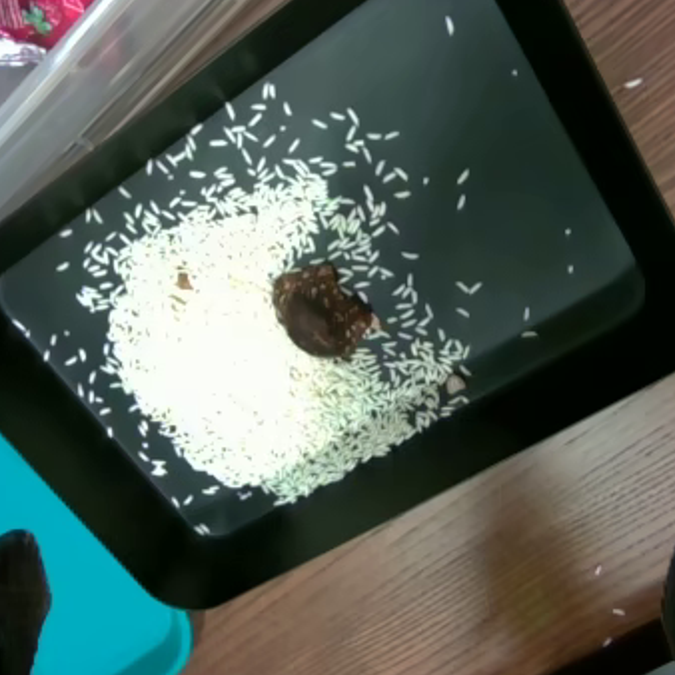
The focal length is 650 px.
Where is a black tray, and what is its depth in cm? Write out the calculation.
Location: (622, 314)
Opposite edges: (194, 80), (414, 504)
Size in pixels = sqrt((414 - 194)**2 + (504 - 80)**2) = 478 px
Real size ~ 19.7 cm
Distance from the camera = focal length * real size / size in pixels = 650 * 19.7 / 478 = 26.8 cm
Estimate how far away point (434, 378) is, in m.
0.293
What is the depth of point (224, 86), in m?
0.253
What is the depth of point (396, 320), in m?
0.284
